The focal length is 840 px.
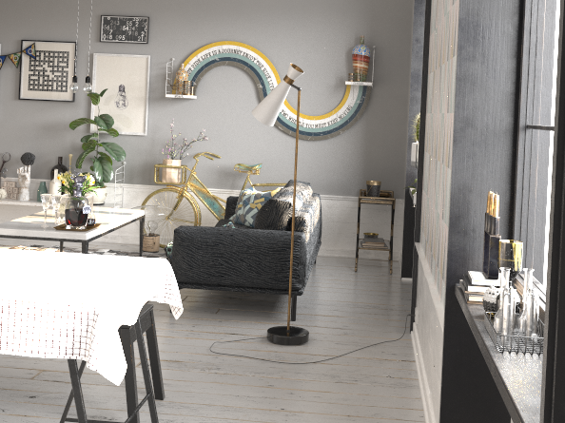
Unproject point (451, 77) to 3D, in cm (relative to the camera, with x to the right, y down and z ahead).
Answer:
(75, -60, 370)

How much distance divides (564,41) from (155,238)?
273 inches

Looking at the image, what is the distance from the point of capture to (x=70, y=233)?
5.81m

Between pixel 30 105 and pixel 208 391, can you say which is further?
pixel 30 105

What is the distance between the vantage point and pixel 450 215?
3163 mm

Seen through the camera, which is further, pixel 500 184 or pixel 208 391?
pixel 208 391

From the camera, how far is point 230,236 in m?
5.70

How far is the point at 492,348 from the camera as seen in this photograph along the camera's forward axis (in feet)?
7.65

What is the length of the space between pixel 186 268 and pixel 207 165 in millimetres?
2811

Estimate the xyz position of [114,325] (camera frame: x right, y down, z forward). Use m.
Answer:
(-0.52, 0.35, 2.70)

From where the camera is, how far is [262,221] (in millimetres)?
5990

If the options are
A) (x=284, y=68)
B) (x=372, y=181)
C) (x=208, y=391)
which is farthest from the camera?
(x=284, y=68)

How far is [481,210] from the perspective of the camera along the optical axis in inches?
124

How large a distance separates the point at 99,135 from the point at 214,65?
1375 millimetres

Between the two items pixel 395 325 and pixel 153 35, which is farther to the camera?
pixel 153 35

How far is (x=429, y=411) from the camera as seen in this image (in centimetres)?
397

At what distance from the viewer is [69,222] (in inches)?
233

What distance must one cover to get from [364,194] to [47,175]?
3235mm

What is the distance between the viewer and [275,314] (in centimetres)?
593

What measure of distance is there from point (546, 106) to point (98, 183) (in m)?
5.85

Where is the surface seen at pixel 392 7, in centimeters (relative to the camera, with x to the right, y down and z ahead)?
(107, -199, 802)

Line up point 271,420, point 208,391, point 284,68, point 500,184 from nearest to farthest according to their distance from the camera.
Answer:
point 500,184 → point 271,420 → point 208,391 → point 284,68

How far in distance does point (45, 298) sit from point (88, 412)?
4.65 feet
